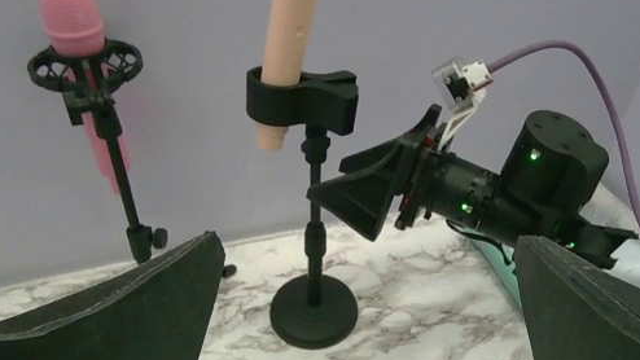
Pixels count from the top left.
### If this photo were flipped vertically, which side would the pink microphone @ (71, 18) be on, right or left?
left

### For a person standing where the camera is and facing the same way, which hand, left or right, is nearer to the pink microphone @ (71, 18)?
left

